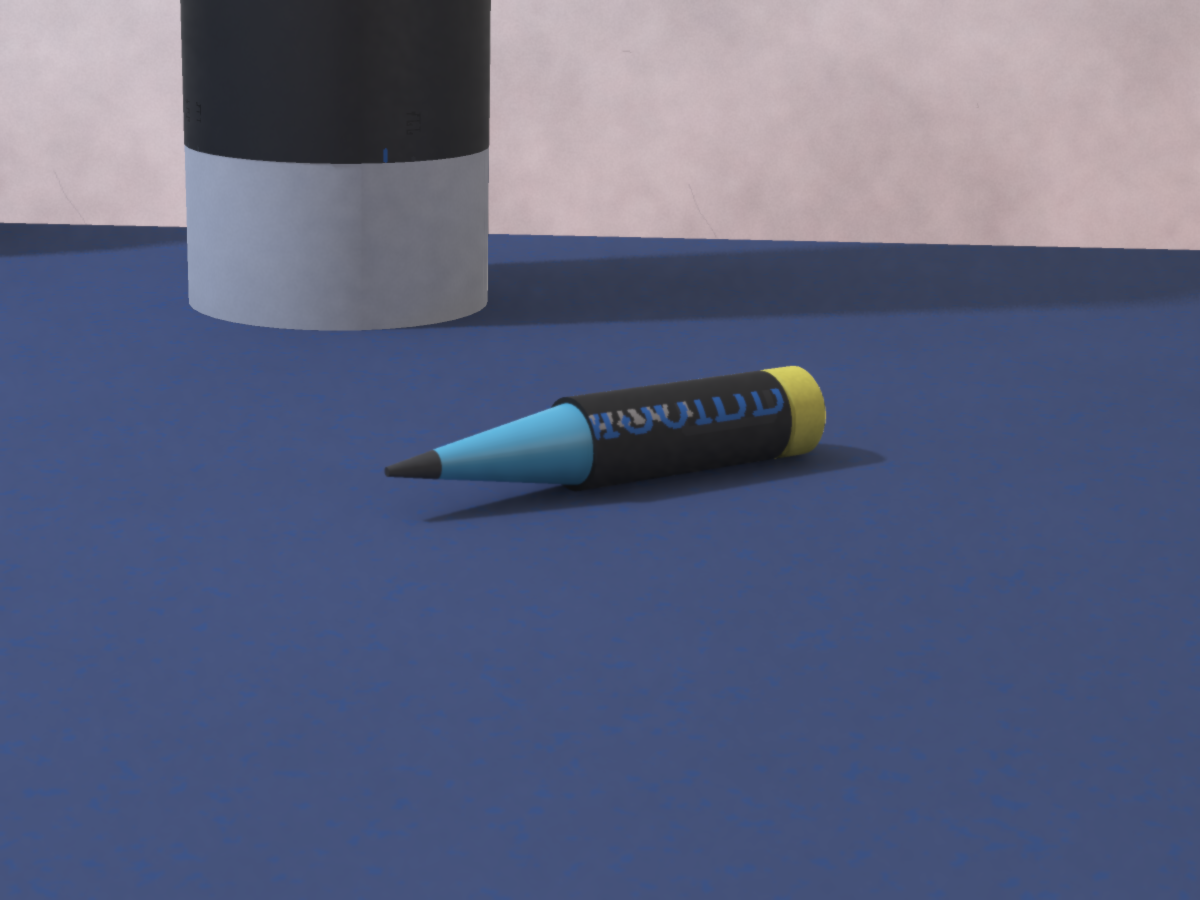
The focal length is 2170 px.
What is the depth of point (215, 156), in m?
0.519
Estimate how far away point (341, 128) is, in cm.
50.7
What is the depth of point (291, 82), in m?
0.504
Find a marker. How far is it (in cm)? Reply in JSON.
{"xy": [640, 433], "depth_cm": 38.8}
